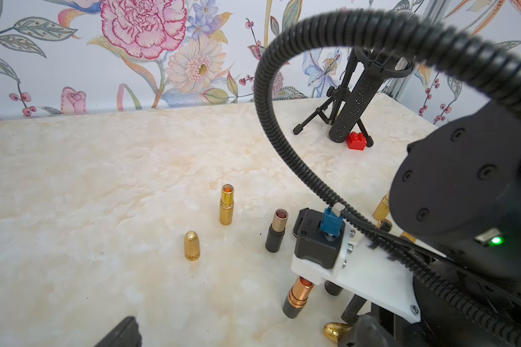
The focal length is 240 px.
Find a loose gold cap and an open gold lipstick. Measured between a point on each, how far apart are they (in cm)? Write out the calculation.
Loose gold cap: pixel (192, 246), depth ≈ 28.6 cm
Open gold lipstick: pixel (227, 205), depth ≈ 32.0 cm
Offset across the image ≈ 5.8 cm
Depth offset = 32.0 - 28.6 = 3.4 cm
Distance = √(offset across the image² + depth offset²) = √(5.8² + 3.4²) = 6.7 cm
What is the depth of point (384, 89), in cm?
82.3
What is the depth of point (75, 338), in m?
0.231
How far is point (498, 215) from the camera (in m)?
0.078
